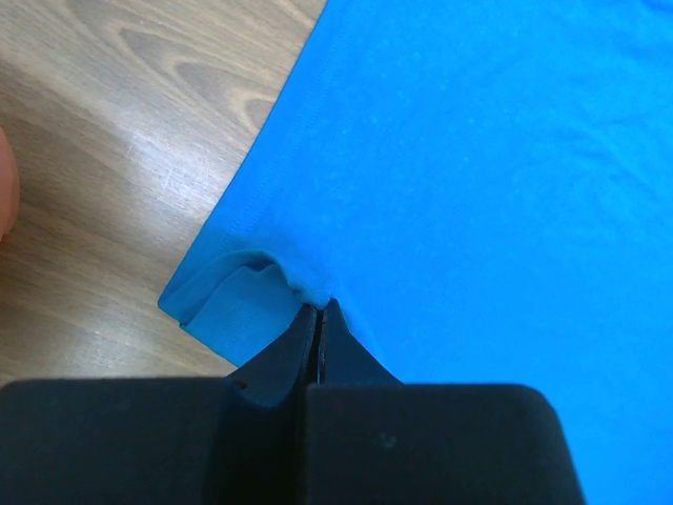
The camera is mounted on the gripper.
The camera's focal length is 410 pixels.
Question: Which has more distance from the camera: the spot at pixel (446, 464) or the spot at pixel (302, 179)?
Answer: the spot at pixel (302, 179)

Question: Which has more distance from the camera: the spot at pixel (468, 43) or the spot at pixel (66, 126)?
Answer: the spot at pixel (468, 43)

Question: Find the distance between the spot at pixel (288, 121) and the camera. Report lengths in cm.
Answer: 21.1 cm

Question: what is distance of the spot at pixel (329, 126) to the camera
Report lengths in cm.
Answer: 21.7 cm

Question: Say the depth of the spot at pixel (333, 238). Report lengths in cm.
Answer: 22.2 cm

